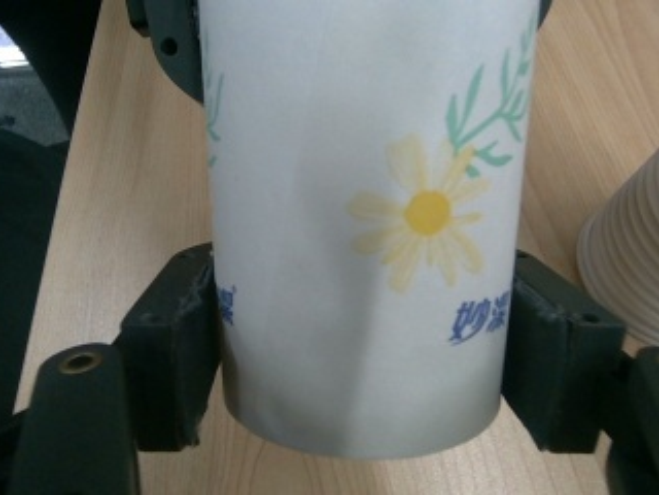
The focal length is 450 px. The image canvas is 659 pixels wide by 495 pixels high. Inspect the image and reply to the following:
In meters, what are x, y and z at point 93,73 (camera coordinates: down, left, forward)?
(-0.102, 0.139, 0.255)

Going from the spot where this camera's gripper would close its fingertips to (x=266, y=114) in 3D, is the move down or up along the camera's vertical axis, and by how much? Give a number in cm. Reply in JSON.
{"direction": "up", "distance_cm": 2.5}

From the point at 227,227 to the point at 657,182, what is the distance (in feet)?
0.507

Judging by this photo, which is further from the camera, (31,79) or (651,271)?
(31,79)

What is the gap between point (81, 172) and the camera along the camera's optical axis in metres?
0.219

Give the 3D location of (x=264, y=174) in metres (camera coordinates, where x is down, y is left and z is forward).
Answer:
(-0.010, 0.009, 0.063)

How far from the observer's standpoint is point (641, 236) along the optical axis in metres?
0.163

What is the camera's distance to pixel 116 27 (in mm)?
276

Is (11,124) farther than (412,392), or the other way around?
(11,124)

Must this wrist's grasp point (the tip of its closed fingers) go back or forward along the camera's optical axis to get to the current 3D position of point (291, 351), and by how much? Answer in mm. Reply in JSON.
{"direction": "back", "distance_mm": 45}

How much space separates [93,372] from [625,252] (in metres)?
0.181

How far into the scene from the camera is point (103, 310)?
7.22 inches

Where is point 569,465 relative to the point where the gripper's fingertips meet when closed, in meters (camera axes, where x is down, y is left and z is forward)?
(0.070, -0.081, 0.047)

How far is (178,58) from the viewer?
13.4 centimetres

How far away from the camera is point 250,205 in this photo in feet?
0.215

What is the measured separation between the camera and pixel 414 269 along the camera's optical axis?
0.064 m

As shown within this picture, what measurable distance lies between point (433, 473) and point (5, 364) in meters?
0.196

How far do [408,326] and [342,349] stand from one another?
1.0 cm

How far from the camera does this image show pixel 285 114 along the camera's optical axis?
0.060 meters

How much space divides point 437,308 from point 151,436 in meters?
0.048

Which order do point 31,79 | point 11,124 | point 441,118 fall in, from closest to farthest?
point 441,118
point 11,124
point 31,79

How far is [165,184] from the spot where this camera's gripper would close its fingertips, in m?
0.138

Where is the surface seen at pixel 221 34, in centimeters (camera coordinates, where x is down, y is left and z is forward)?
(-3.1, 1.6, 6.3)

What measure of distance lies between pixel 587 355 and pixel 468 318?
0.77 inches

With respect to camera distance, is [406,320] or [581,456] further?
[581,456]

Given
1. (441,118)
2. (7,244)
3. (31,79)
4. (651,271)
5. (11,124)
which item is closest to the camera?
(441,118)

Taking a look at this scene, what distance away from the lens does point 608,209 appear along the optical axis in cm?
18.6
